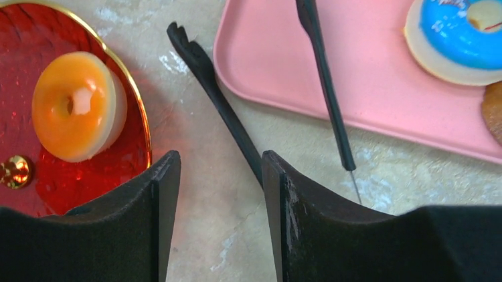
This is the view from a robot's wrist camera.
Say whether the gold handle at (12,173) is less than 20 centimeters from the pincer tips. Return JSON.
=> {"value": true}
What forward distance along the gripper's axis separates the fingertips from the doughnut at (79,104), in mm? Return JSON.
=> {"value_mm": 37}
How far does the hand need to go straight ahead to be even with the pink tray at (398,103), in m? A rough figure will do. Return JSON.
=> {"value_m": 0.05}
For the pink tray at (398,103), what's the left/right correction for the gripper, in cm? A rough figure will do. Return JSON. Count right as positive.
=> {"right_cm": 12}
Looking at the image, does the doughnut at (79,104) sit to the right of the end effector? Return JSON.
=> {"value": false}
